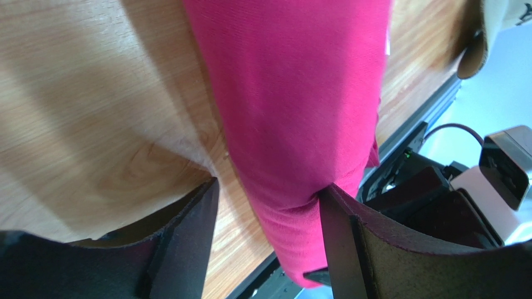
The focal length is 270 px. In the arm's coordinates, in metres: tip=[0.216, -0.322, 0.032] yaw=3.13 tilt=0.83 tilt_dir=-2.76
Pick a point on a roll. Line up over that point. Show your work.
Roll: at (294, 112)
Going straight down, the gripper lands at: (268, 186)
Error right in the image: about -0.002 m
Error up in the image: about 0.051 m
Image right, in the arm's axes = (cos(yaw), sin(yaw)) = (cos(3.13), sin(3.13)) = (-1.000, 0.012)
Image up, in the arm's axes = (-sin(yaw), cos(yaw)) = (-0.012, -1.000)
Move = error right * image right + error up * image up = -0.002 * (-1.000, 0.012) + 0.051 * (-0.012, -1.000) = (0.001, -0.051) m
New position = tip + move = (0.216, -0.322) + (0.001, -0.051) = (0.217, -0.373) m
Distance to move = sqrt(0.001^2 + (-0.051)^2) = 0.051 m
Lined up before moving (within 0.02 m)? 0.051 >= 0.02, so no
